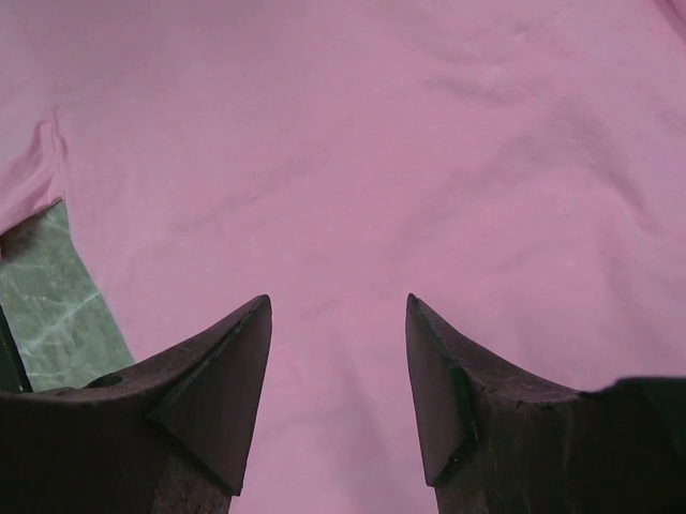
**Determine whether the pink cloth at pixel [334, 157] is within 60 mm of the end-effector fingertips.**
Nope

